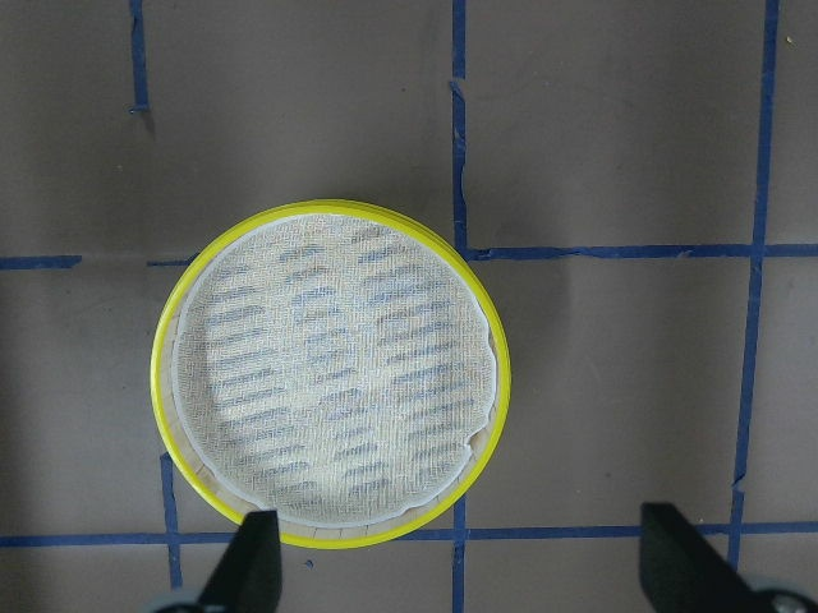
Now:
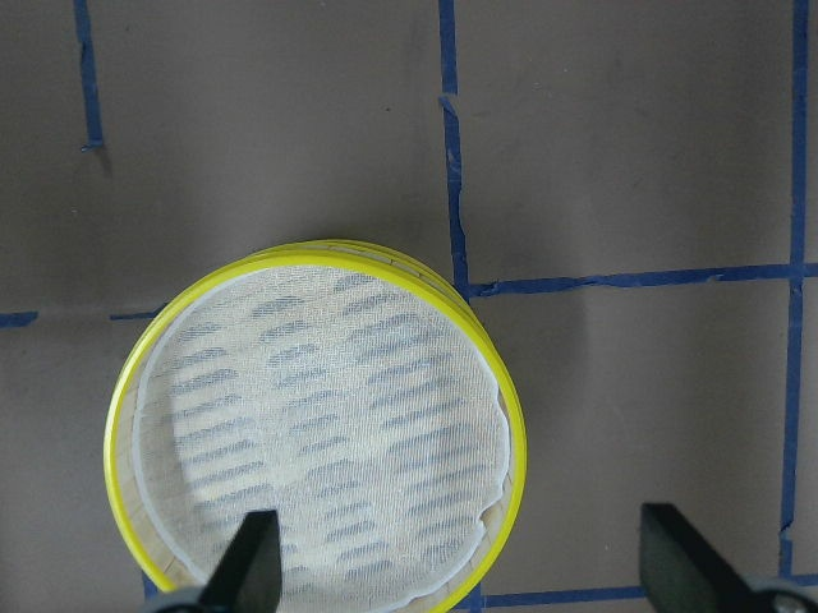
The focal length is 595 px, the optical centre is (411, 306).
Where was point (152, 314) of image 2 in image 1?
[186, 261]
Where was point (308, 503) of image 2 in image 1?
[320, 425]
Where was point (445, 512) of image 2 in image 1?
[438, 439]
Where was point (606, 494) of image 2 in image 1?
[580, 442]
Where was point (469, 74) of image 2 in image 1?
[477, 62]
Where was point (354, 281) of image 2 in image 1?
[369, 234]
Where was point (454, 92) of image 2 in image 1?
[462, 77]
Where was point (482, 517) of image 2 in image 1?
[470, 442]
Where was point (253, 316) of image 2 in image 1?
[281, 260]
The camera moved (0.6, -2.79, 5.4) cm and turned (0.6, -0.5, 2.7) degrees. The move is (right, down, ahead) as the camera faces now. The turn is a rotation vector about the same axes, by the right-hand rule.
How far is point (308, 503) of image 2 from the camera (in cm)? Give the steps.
Match in image 1: (320, 425)
Lens distortion: small
Without the rotation = (320, 425) rotated by (-0.6, 0.5, -2.7) degrees = (331, 435)
Shift in y = 435 - 503 = -68 px
Pixels from centre = 435 - 306 = 129 px
Depth = (focal length * move down - pixels from centre * move ahead) / shift = (595 * (-2.79) - 129 * 5.4) / (-68) = (-1660.05 - 696.6) / (-68) = -2356.65 / (-68) = 34.7 cm
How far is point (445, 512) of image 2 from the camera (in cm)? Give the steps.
Match in image 1: (438, 439)
Lens distortion: small
Without the rotation = (438, 439) rotated by (-0.6, 0.5, -2.7) degrees = (450, 444)
Shift in y = 444 - 512 = -68 px
Pixels from centre = 444 - 306 = 138 px
Depth = (focal length * move down - pixels from centre * move ahead) / shift = (595 * (-2.79) - 138 * 5.4) / (-68) = (-1660.05 - 745.2) / (-68) = -2405.25 / (-68) = 35.4 cm
